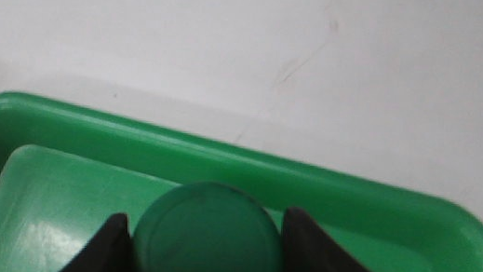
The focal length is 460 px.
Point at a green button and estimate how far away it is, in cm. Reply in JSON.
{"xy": [208, 248], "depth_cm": 11.1}
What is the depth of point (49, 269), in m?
0.217
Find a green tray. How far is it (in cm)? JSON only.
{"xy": [95, 165], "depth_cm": 23.5}
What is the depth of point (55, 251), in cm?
22.0
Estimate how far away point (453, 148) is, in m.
0.229
